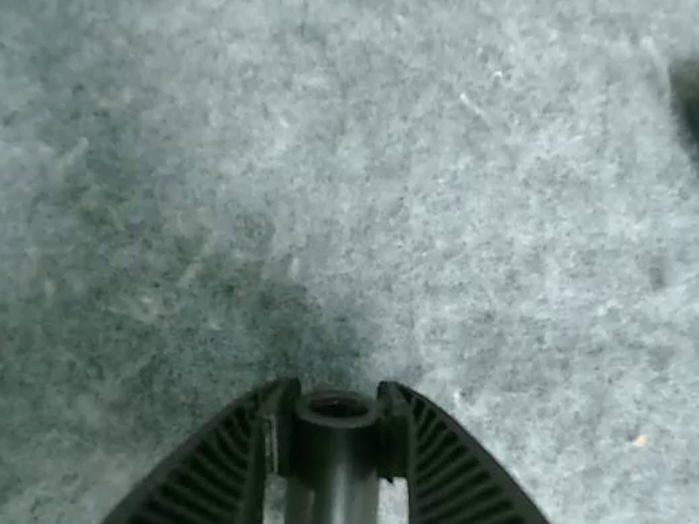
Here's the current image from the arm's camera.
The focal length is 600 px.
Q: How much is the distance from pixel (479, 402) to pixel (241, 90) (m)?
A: 0.09
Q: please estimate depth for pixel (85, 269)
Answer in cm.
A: 14
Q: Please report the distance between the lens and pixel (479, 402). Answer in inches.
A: 5
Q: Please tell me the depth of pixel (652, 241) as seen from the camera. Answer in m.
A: 0.14
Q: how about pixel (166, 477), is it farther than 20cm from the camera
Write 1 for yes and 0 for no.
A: 0
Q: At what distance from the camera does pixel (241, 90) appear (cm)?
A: 15
